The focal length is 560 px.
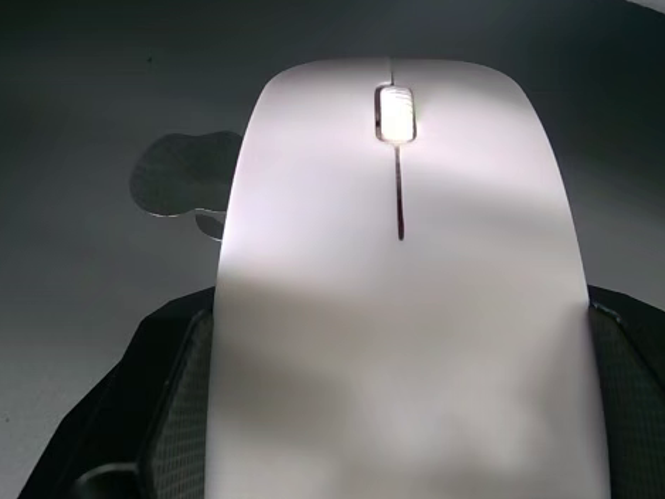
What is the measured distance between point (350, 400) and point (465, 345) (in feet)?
0.056

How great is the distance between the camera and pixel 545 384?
7.3 centimetres

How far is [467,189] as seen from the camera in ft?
0.281

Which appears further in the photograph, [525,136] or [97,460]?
[525,136]

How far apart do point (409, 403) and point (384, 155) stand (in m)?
0.039

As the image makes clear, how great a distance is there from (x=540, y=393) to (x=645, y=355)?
0.014 metres

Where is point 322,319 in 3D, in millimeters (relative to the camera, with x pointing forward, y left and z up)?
(75, 1, -9)

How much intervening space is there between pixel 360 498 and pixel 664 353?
1.64 inches

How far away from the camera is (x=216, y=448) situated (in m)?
0.071

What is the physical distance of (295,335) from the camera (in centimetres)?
7.4

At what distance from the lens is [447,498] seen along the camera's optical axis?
68mm

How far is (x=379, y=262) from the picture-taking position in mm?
79

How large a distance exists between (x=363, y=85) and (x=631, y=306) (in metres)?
0.057

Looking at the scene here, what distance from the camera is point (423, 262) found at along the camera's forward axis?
0.259 ft

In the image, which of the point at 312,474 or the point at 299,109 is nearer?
the point at 312,474

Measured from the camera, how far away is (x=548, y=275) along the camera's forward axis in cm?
7.9

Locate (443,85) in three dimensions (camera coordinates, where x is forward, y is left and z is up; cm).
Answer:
(9.7, -1.9, 2.9)

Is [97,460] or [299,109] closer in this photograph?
[97,460]

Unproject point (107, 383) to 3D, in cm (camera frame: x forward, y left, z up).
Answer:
(6.5, 2.6, -1.6)

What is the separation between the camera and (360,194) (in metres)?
0.085

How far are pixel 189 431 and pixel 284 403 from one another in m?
0.012
